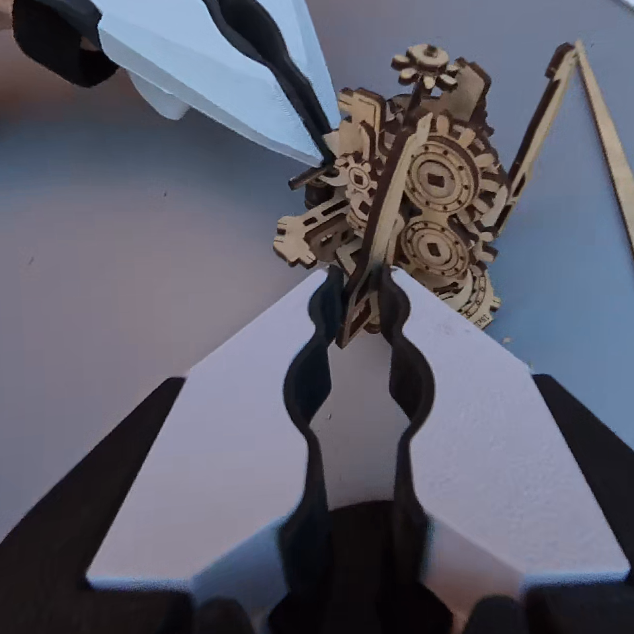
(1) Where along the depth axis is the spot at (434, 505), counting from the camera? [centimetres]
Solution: About 7 centimetres.
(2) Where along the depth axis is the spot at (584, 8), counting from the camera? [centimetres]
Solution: About 20 centimetres.
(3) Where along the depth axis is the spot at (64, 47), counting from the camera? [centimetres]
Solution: About 17 centimetres.
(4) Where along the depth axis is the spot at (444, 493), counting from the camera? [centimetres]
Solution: About 7 centimetres.
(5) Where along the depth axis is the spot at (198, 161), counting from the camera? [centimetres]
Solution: About 26 centimetres.
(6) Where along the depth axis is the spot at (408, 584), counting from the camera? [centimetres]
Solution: About 16 centimetres.
